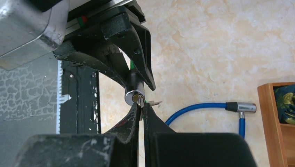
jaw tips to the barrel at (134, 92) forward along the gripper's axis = 1.2cm
